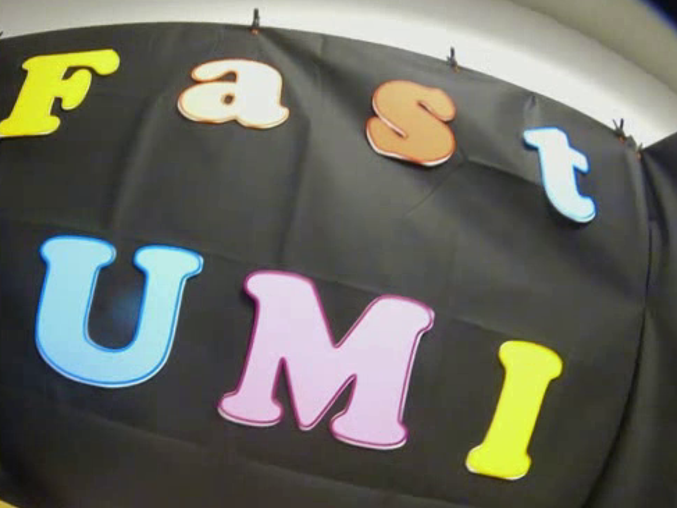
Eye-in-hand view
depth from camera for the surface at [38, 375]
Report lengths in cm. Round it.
75 cm
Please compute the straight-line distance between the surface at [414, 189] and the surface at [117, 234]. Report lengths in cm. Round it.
61 cm
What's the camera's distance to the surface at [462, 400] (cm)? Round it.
82 cm
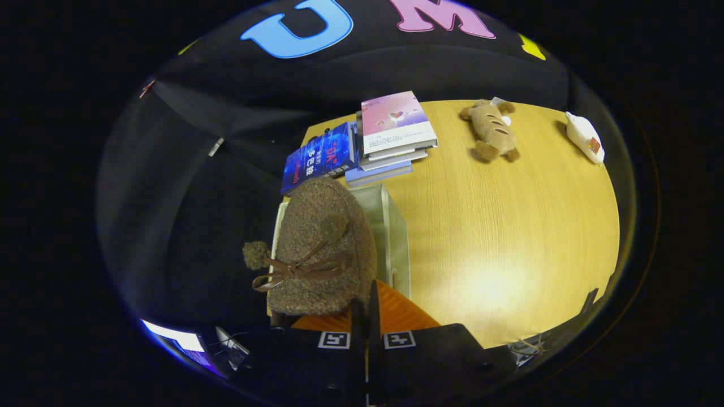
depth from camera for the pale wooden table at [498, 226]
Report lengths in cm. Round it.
32 cm
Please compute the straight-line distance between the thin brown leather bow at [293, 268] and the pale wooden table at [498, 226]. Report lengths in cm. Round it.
38 cm
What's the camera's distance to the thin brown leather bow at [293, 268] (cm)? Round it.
12 cm
